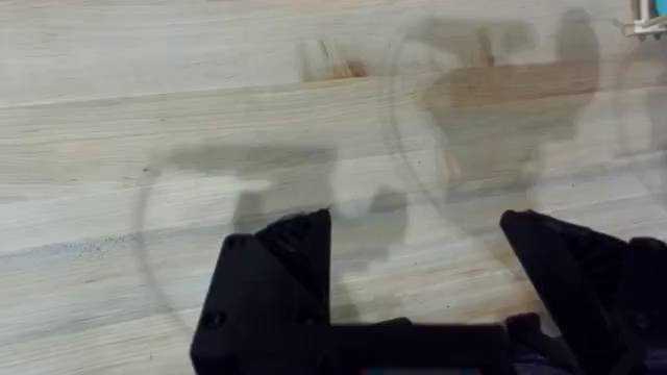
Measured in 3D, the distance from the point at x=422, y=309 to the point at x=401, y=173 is 168 mm.
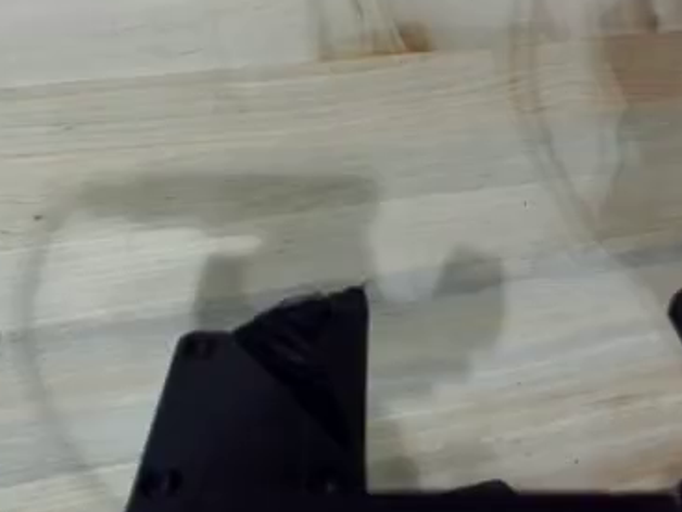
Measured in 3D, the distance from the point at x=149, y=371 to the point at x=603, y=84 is 351 mm.
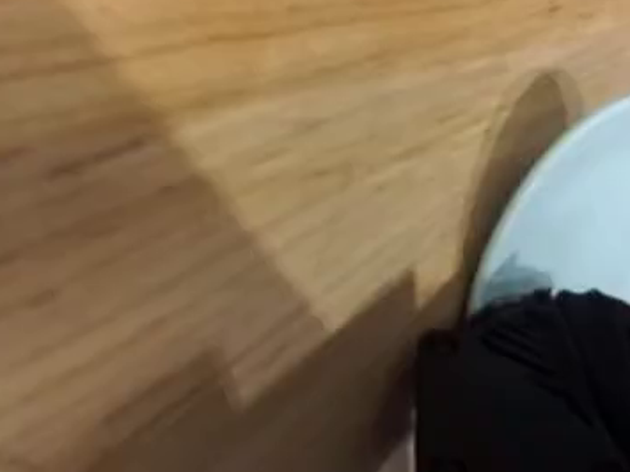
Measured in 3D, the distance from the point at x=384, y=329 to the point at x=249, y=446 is 44 mm.
